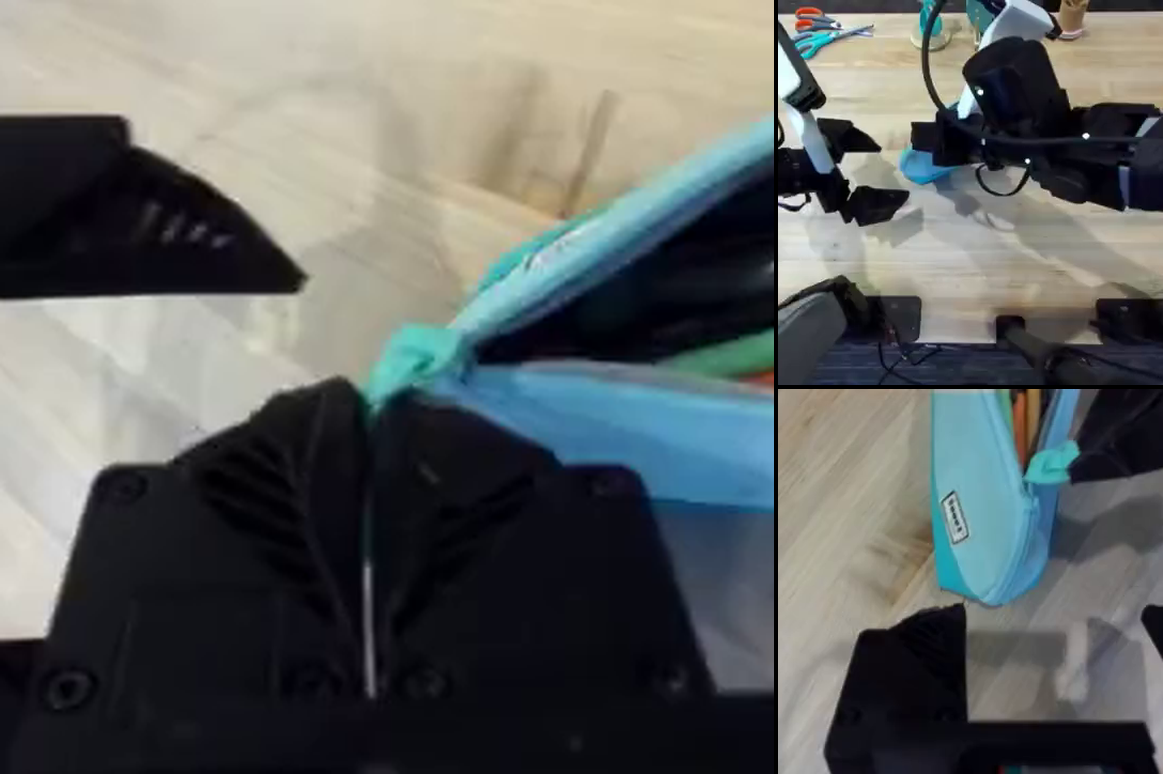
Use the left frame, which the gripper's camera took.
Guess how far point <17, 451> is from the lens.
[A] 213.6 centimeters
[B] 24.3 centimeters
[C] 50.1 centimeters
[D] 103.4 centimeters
[C] 50.1 centimeters
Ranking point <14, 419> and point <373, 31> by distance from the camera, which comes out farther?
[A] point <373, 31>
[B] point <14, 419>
[B] point <14, 419>
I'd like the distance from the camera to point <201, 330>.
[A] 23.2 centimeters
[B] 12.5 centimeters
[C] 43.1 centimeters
[C] 43.1 centimeters
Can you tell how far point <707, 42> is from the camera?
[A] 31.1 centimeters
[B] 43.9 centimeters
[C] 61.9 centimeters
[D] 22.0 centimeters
[A] 31.1 centimeters
